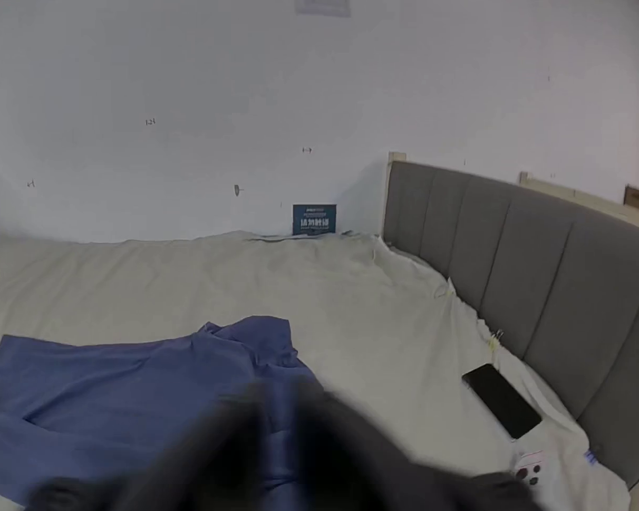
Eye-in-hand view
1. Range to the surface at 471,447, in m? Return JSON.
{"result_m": 0.323}
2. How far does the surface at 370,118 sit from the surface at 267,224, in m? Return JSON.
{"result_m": 0.604}
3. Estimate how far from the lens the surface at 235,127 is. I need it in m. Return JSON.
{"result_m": 1.026}
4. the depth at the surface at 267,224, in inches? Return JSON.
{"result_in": 46.7}
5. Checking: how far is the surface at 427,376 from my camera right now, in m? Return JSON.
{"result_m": 0.449}
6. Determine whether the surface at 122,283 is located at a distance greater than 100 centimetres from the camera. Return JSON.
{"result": false}
